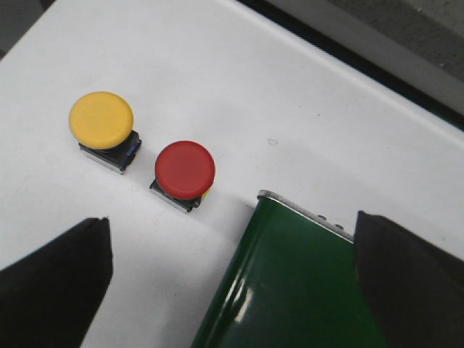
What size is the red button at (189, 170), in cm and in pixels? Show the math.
Real span ≈ 3.7 cm
Edges: (155, 170), (214, 170)
Span in pixels = 214 − 155 = 59 px
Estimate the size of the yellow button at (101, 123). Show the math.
Real span ≈ 3.7 cm
Edges: (101, 91), (101, 148)
Span in pixels = 148 − 91 = 57 px
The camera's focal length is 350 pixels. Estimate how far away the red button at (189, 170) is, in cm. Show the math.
Distance from the camera = focal length × real span ÷ span in pixels = 350 × 3.7 ÷ 59 = 21.9 cm
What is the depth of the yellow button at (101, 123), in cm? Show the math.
Distance from the camera = focal length × real span ÷ span in pixels = 350 × 3.7 ÷ 57 = 22.7 cm
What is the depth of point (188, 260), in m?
0.277
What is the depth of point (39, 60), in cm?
29.8
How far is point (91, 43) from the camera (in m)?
0.311
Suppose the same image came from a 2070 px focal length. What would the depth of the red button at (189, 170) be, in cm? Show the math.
Distance from the camera = focal length × real span ÷ span in pixels = 2070 × 3.7 ÷ 59 = 129.8 cm
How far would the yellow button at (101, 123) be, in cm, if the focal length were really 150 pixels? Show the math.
Distance from the camera = focal length × real span ÷ span in pixels = 150 × 3.7 ÷ 57 = 9.7 cm
